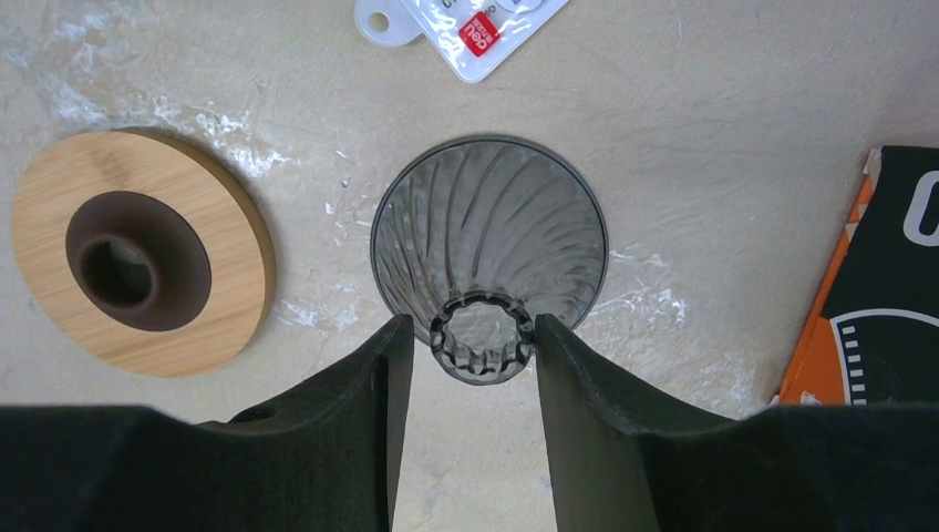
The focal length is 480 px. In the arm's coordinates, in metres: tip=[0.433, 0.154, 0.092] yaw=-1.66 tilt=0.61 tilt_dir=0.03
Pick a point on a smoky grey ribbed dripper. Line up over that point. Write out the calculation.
Smoky grey ribbed dripper: at (487, 238)
Going straight down, the gripper lands at: (473, 322)
Gap right in the image ~ -0.001 m
Gap up in the image ~ 0.009 m
Image right, in the arm's axes = (cos(yaw), sin(yaw)) = (cos(-1.66), sin(-1.66)) = (-0.089, -0.996)
Image up, in the arm's axes = (-sin(yaw), cos(yaw)) = (0.996, -0.089)
Move = gap right * image right + gap up * image up = -0.001 * (-0.089, -0.996) + 0.009 * (0.996, -0.089) = (0.009, 0.000) m
New position = tip + move = (0.433, 0.154) + (0.009, 0.000) = (0.442, 0.154) m
Distance to move = sqrt(0.009**2 + 0.000**2) = 0.009 m
Lined up before moving (within 0.02 m)? 0.009 < 0.02, so yes
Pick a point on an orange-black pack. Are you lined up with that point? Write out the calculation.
Orange-black pack: at (875, 288)
Going straight down, the gripper lands at: (473, 322)
Gap right in the image ~ 0.158 m
Gap up in the image ~ -0.003 m
Image right, in the arm's axes = (cos(yaw), sin(yaw)) = (cos(-1.66), sin(-1.66)) = (-0.089, -0.996)
Image up, in the arm's axes = (-sin(yaw), cos(yaw)) = (0.996, -0.089)
Move = gap right * image right + gap up * image up = 0.158 * (-0.089, -0.996) + (-0.003) * (0.996, -0.089) = (-0.017, -0.157) m
New position = tip + move = (0.433, 0.154) + (-0.017, -0.157) = (0.416, -0.003) m
Distance to move = sqrt((-0.017)**2 + (-0.157)**2) = 0.158 m
Lined up (within 0.02 m)? 0.158 >= 0.02, so no
